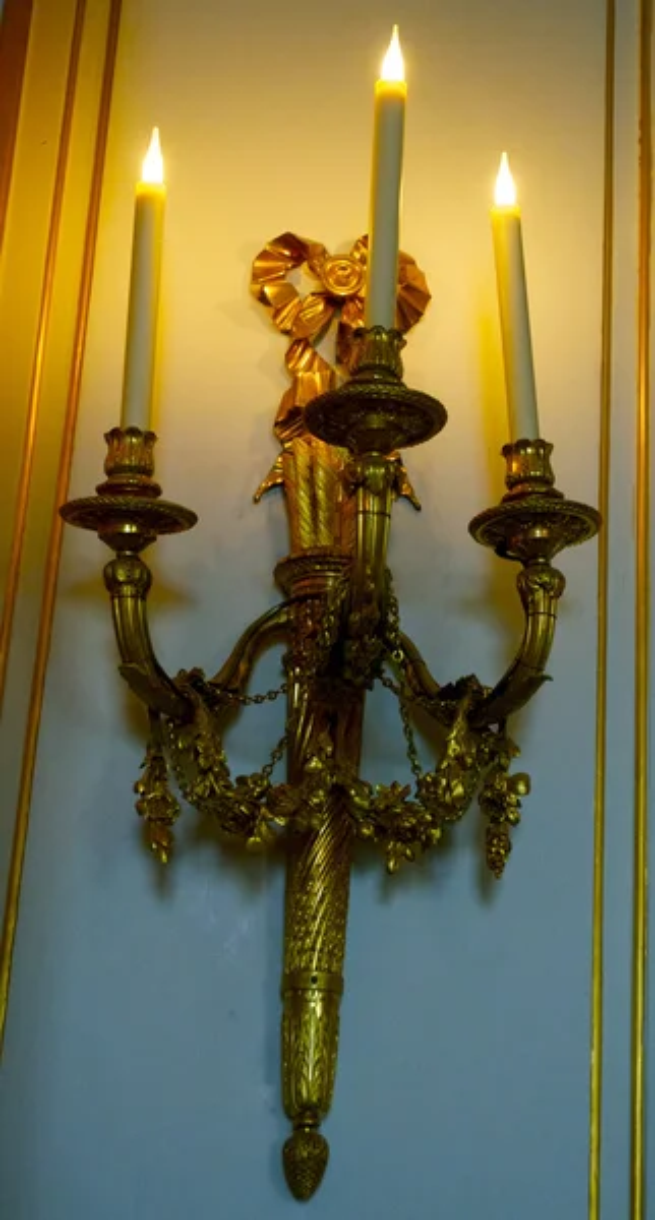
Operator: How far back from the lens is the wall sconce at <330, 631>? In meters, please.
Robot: 1.837 m
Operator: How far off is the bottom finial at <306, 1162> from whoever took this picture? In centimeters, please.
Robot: 184.6 cm
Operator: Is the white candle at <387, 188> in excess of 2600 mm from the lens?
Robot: Nope
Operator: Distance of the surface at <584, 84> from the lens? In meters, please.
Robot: 2.171 m
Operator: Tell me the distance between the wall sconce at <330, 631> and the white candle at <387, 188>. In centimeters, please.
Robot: 32.3 cm
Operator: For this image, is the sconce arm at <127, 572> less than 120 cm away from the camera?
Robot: Nope
